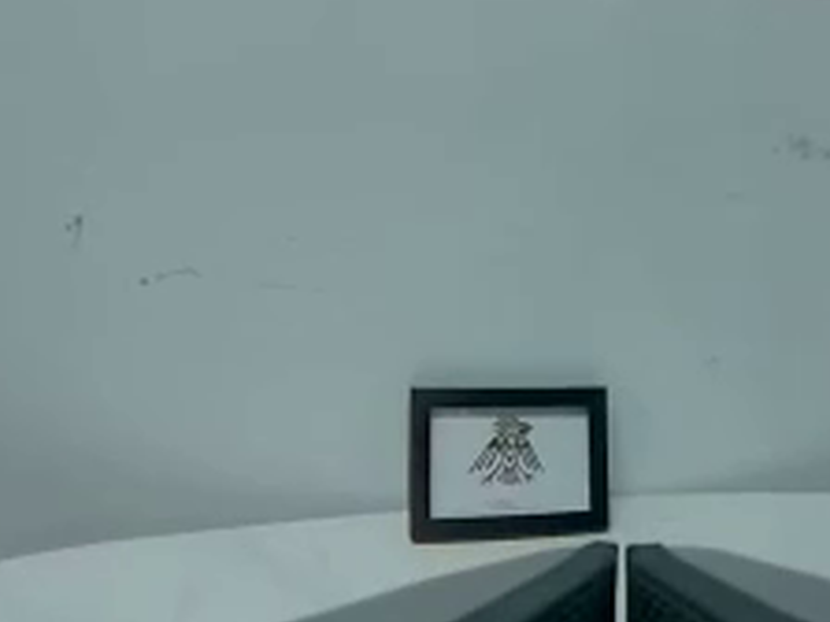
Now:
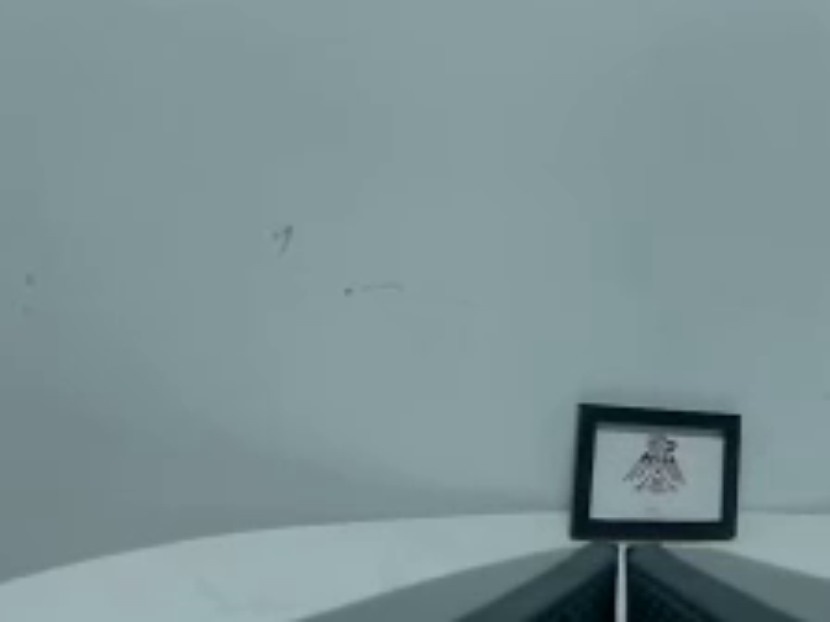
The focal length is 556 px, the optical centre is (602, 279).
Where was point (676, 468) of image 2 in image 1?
[531, 453]
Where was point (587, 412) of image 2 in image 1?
[421, 398]
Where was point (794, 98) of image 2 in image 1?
[636, 15]
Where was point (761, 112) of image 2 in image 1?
[595, 35]
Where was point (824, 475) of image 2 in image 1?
[714, 449]
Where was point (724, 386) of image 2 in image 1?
[585, 357]
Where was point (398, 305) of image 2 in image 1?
[196, 291]
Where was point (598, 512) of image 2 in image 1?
[441, 509]
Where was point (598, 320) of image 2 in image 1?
[419, 290]
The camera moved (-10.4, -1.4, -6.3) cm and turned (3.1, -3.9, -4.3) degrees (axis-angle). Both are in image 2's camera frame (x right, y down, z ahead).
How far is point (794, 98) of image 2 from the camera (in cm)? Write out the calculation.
Same point in image 1: (636, 15)
Lens distortion: too large to triangulate
Depth ≈ 47.4 cm
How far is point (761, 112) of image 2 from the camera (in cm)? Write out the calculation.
Same point in image 1: (595, 35)
Lens distortion: too large to triangulate
Depth ≈ 47.0 cm
